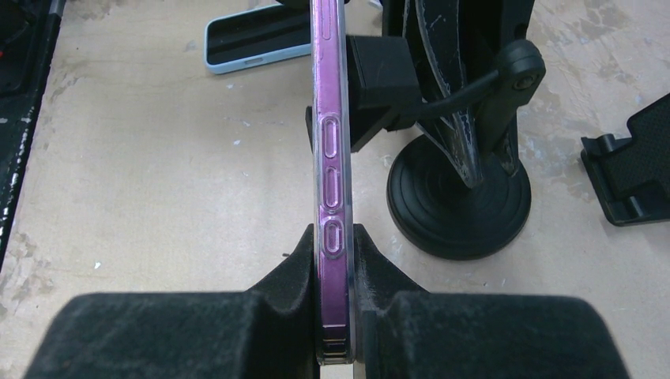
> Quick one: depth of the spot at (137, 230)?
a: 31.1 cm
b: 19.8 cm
a
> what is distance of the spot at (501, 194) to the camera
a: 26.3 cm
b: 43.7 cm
a
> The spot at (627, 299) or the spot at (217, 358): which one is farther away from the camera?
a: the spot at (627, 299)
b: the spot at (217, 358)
a
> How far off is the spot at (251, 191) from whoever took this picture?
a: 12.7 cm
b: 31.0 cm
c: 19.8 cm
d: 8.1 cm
b
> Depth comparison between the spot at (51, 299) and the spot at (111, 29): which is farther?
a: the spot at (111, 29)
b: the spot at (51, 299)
a
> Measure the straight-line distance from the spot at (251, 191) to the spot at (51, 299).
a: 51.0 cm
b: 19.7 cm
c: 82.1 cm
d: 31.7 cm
b
